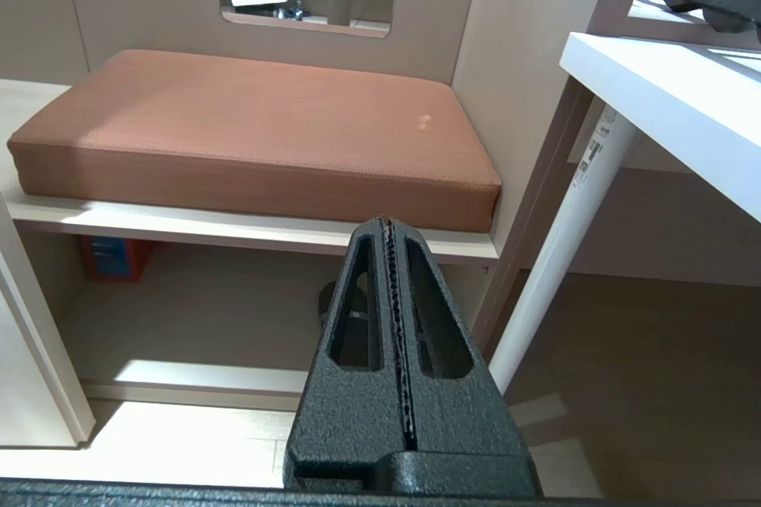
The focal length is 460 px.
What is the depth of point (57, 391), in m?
0.700
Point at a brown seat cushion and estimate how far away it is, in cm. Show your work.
Location: (191, 130)
Edges: (33, 117), (486, 155)
Size in the image = √((486 − 33)² + (155 − 117)²) = 455 px
True size ≈ 66.0 cm
Distance = focal length × true size / size in the image = 460 × 66.0 / 455 = 66.7 cm
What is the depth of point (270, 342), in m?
0.920
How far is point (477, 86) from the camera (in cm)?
80.2
